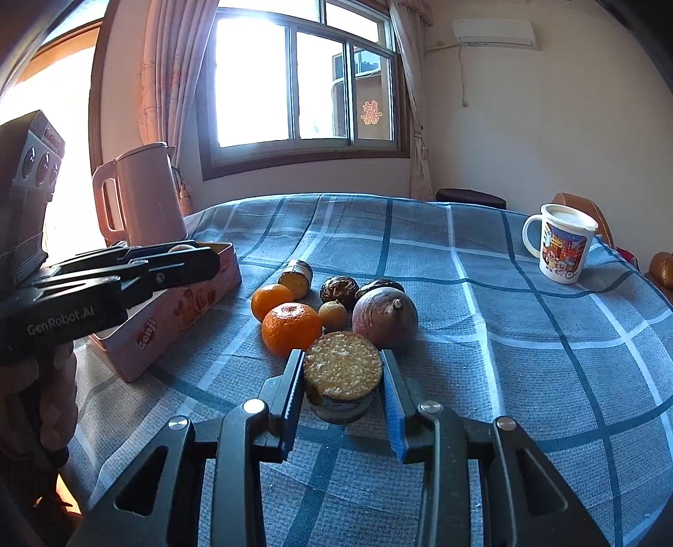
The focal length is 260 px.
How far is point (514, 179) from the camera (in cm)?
175.2
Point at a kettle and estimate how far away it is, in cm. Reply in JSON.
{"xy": [146, 194], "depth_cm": 36.3}
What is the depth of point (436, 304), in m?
0.247
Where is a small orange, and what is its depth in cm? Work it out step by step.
Position in the image: (293, 325)
Opposite edges: (262, 339), (319, 317)
Size in the image = √((319 - 262)² + (339 - 317)²) = 61 px
True size ≈ 4.6 cm
Distance = focal length · true size / size in the image = 260 · 4.6 / 61 = 19.6 cm
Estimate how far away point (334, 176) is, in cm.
161.6
